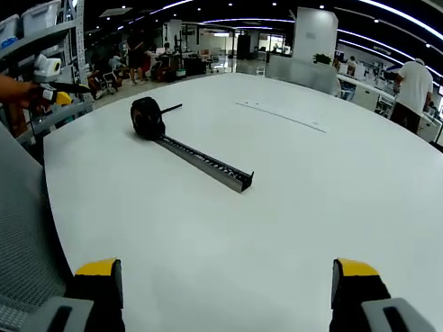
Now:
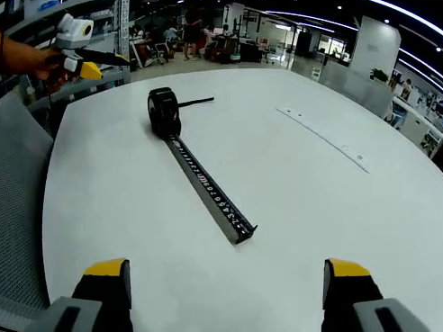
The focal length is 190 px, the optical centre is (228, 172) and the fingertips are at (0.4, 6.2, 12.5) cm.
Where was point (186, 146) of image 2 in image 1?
[176, 140]
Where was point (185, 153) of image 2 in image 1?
[176, 144]
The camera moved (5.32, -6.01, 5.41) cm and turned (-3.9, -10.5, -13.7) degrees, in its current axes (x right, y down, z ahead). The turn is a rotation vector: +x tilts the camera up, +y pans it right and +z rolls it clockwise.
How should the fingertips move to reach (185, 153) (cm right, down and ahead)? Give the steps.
Same point in image 1: (176, 144)
Lens distortion: small
Corrected for the turn = (176, 144) rotated by (3.9, 10.5, 13.7) degrees = (221, 124)
Parallax in x = 221 - 185 = 36 px
Pixels from centre = 221 - 228 = -7 px
Depth = (focal length × move right - pixels from centre × move ahead) / parallax = (190 × 5.32 - (-7) × 5.41) / 36 = (1010.8 - (-37.87)) / 36 = 1048.67 / 36 = 29.1 cm
Right of the camera = (x - centre x) × depth / focal length = (185 - 228) × 29.1 / 190 = -6.6 cm
Down from the camera = (y - centre y) × depth / focal length = (153 - 172) × 29.1 / 190 = -2.9 cm
Offset = (right, down, depth) - fingertips = (-6.6, -2.9, 29.1) - (0.4, 6.2, 12.5) = (-7.0, -9.1, 16.6) cm
Between the fingers? no
